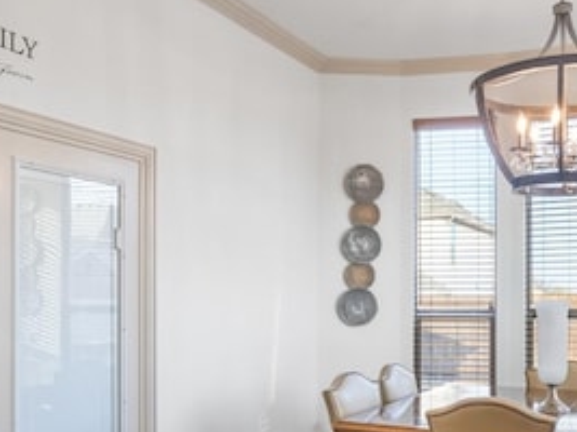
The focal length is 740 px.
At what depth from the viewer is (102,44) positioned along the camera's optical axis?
3385mm

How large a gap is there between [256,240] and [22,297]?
171 cm

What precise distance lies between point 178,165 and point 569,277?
264 centimetres

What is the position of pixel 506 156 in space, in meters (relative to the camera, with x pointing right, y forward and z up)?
(0.88, 2.94, 0.23)

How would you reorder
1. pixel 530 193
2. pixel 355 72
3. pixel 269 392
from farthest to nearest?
pixel 355 72, pixel 269 392, pixel 530 193

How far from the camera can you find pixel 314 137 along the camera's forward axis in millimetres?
5153

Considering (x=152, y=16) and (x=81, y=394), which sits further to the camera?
(x=152, y=16)

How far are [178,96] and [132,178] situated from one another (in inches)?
22.7

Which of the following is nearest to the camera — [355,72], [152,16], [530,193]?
[530,193]

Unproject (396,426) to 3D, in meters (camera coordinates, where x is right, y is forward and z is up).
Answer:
(0.43, 2.83, -0.84)

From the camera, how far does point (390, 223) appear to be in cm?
505

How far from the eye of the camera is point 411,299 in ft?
16.3

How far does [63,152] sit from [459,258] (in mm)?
2844

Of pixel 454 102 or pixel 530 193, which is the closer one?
pixel 530 193

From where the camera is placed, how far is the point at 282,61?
4.81 meters

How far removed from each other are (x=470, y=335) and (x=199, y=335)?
201cm

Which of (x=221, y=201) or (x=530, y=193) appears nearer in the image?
(x=530, y=193)

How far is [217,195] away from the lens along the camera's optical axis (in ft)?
13.3

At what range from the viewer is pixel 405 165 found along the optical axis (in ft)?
16.7

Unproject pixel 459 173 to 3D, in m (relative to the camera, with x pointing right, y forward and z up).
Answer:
(1.19, 5.07, 0.28)

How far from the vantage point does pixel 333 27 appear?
4.59 m

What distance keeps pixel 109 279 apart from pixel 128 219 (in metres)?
0.30

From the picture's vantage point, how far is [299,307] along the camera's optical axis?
481cm
